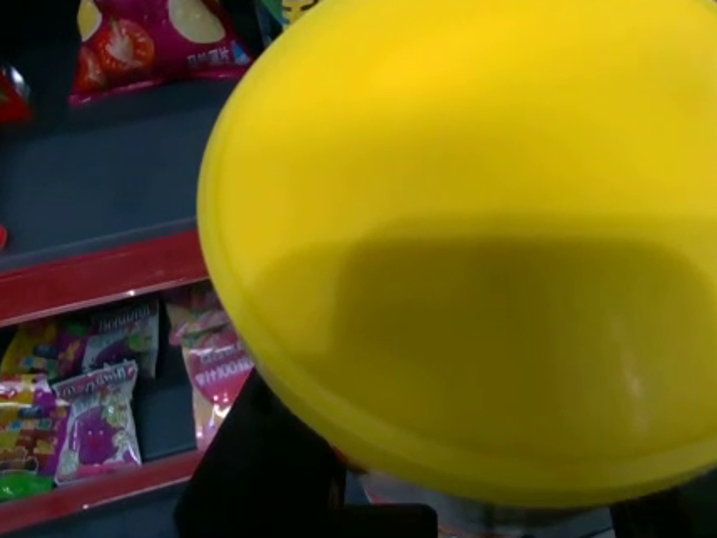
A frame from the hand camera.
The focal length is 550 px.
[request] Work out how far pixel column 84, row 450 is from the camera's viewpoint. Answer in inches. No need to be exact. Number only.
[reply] 29
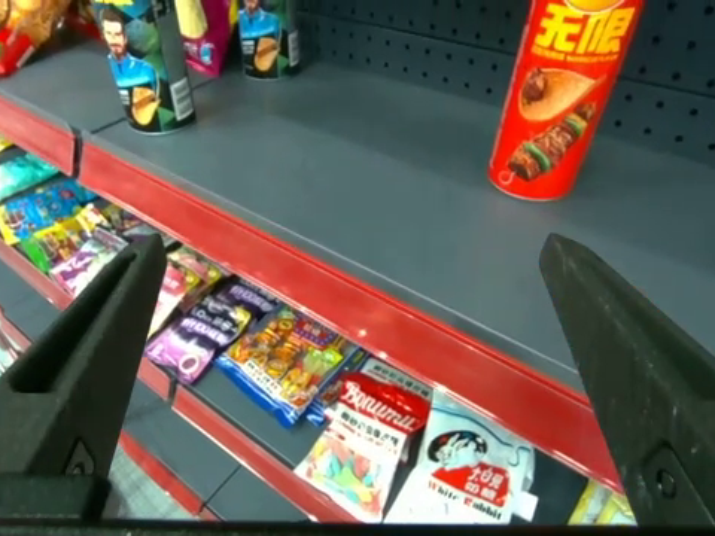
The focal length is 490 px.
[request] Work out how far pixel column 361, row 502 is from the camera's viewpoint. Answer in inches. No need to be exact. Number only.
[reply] 24
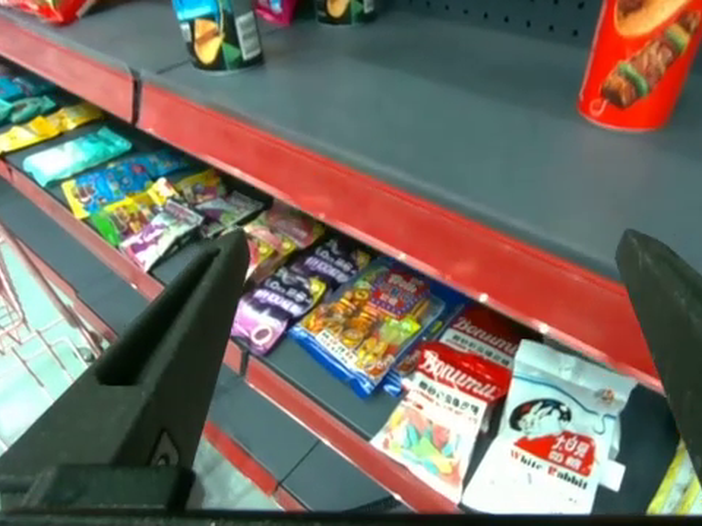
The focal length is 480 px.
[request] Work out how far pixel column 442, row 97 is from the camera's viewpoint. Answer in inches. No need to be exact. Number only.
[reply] 15
